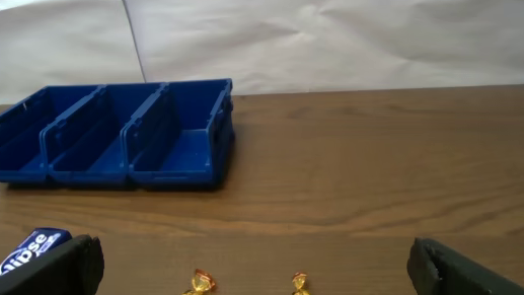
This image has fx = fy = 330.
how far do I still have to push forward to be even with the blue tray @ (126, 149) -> 9.5 inches
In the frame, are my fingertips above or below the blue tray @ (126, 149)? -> below
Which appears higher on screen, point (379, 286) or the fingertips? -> the fingertips
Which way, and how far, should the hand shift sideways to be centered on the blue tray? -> left: 6.0 inches
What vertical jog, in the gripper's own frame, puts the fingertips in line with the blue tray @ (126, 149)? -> down: 4.4 inches
